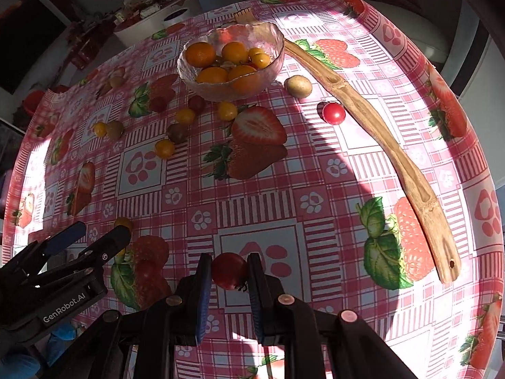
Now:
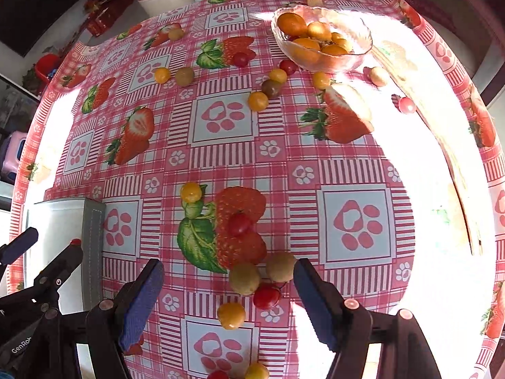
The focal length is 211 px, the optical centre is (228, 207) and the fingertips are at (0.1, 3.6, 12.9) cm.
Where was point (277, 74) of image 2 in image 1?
[184, 115]
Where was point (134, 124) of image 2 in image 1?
[82, 178]
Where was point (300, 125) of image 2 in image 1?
[202, 167]
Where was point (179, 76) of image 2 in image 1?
[109, 131]
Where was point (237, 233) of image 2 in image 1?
[146, 278]
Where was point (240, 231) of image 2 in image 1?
[146, 276]
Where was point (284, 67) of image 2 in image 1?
[192, 105]
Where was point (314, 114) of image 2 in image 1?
[217, 151]
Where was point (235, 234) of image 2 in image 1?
[145, 278]
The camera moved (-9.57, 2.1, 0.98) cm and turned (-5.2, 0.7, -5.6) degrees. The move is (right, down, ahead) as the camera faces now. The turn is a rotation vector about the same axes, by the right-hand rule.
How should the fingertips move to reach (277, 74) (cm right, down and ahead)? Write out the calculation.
Match in image 1: (184, 115)
Lens distortion: too large to triangulate
Depth by eye ≈ 19.1 cm
Right of the camera ≈ 5.4 cm
Down from the camera ≈ -14.5 cm
Offset = (right, down, depth) - fingertips = (5.4, -14.5, 19.1) - (0.1, 3.6, 12.9) = (5.3, -18.1, 6.2) cm
Is that point where the fingertips would close? no
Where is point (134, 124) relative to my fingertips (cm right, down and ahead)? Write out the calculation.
Match in image 1: (82, 178)
Lens distortion: too large to triangulate
Depth by eye ≈ 25.0 cm
Right of the camera ≈ -12.7 cm
Down from the camera ≈ -11.2 cm
Offset = (right, down, depth) - fingertips = (-12.7, -11.2, 25.0) - (0.1, 3.6, 12.9) = (-12.8, -14.8, 12.1) cm
Is that point where the fingertips would close? no
